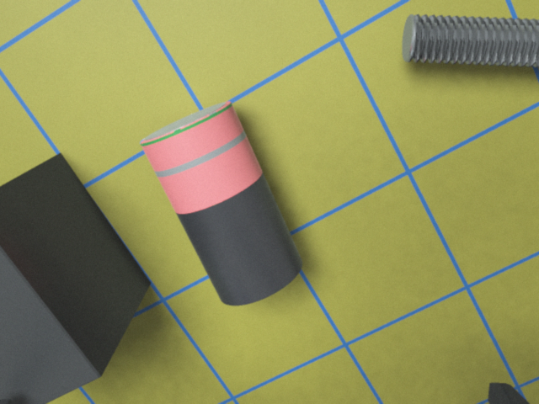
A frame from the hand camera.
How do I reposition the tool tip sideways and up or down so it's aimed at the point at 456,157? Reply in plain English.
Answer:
2.3 inches to the right and 1.7 inches up to line up with the point at 456,157.
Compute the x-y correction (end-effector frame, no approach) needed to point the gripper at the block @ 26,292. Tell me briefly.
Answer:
Roughly 1.9 inches to the left and 1.0 inches up.
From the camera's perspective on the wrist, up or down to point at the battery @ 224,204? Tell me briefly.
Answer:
Shift up.
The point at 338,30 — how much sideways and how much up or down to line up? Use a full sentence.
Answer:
Move 0.9 inches to the right and 3.1 inches up to align with the point at 338,30.
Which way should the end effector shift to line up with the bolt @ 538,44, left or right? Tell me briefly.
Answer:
Confirmed: right.
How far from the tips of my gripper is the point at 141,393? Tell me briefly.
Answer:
roughly 3.0 inches
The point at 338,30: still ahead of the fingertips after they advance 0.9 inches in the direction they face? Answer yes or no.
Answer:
Yes.
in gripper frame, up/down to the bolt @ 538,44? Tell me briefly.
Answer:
3.0 inches up in the tool frame.
